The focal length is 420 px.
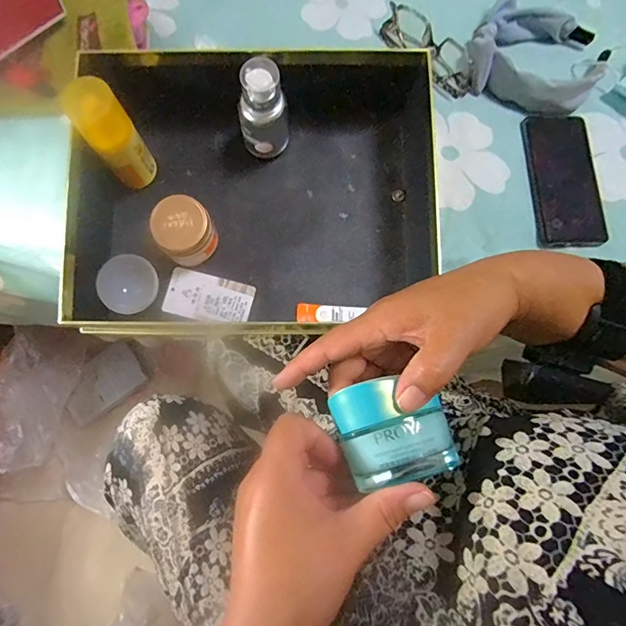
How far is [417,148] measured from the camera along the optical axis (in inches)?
17.73

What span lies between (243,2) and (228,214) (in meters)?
0.284

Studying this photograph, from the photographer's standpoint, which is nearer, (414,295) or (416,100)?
(414,295)

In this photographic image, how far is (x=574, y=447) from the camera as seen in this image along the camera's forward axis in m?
0.241

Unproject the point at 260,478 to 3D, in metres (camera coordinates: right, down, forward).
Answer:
(-0.031, 0.095, 0.240)

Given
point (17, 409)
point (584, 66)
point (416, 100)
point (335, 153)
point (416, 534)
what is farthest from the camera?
point (17, 409)

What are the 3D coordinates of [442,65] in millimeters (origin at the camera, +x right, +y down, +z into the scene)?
(152, -294, 521)

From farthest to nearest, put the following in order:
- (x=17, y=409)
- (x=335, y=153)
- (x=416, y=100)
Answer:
(x=17, y=409) → (x=335, y=153) → (x=416, y=100)

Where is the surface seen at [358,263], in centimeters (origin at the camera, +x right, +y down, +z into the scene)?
(4.9, -5.3, 46.6)

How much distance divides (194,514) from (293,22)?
574 mm

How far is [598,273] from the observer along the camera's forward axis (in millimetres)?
289

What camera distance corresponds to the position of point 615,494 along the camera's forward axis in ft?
0.704

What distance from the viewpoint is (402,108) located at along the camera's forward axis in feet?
1.431

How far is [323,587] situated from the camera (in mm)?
214

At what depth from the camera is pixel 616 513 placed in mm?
206

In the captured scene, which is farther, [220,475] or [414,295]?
[220,475]

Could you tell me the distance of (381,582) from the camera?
0.248 meters

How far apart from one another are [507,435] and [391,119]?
332 mm

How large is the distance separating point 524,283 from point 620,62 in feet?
1.422

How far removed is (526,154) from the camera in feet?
1.618

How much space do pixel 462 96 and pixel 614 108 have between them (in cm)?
17.2

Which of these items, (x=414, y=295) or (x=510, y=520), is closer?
(x=510, y=520)

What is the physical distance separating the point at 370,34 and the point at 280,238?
0.931 feet
